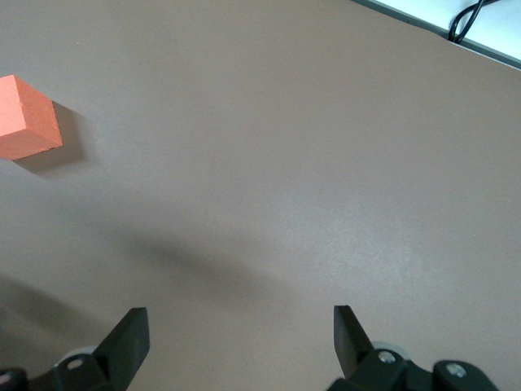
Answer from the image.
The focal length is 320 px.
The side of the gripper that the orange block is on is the left.
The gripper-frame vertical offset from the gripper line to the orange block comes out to eleven centimetres up.
